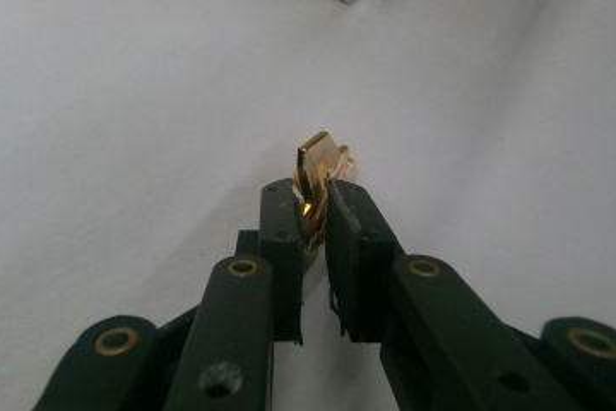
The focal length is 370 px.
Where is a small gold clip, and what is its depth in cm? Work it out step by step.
Position in the image: (325, 161)
Opposite edges: (312, 251), (328, 135)
Size in pixels = sqrt((328 - 312)^2 + (251 - 135)^2) = 117 px
Actual size: about 3.4 cm
Depth = focal length * actual size / size in pixels = 370 * 3.4 / 117 = 10.8 cm
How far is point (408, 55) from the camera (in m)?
0.148
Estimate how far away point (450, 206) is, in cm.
12.3
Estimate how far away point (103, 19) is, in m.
0.148
